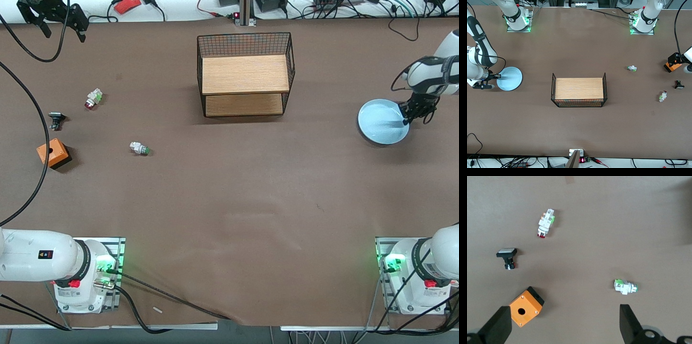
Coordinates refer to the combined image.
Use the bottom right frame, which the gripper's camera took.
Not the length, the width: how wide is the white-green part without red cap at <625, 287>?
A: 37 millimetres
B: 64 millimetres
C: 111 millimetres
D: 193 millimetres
A
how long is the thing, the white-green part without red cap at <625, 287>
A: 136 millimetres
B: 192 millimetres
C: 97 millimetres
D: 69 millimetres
D
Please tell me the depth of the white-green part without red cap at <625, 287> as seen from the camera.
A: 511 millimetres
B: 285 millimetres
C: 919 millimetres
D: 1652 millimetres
A
